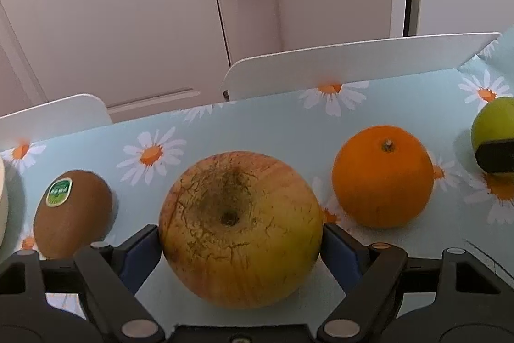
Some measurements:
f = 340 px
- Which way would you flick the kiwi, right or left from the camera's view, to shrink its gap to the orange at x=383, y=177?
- Right.
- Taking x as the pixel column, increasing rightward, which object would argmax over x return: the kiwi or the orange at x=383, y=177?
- The orange.
